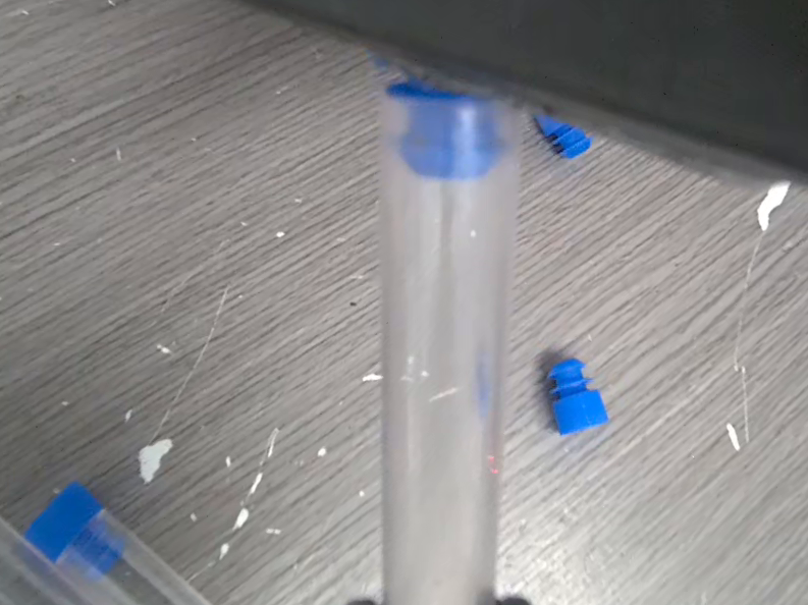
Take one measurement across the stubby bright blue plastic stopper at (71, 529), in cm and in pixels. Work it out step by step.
Actual size ≈ 2.1 cm
Opposite edges: (47, 506), (111, 566)
Apparent size = sqrt((111 - 47)^2 + (566 - 506)^2) = 88 px
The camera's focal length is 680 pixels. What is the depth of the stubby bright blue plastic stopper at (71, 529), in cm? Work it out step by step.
Depth = focal length * actual size / apparent size = 680 * 2.1 / 88 = 16.2 cm
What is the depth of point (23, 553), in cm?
17.3
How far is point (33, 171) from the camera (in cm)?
19.5
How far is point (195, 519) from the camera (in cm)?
18.6
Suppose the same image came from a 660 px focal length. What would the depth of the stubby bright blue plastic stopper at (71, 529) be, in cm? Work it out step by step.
Depth = focal length * actual size / apparent size = 660 * 2.1 / 88 = 15.8 cm
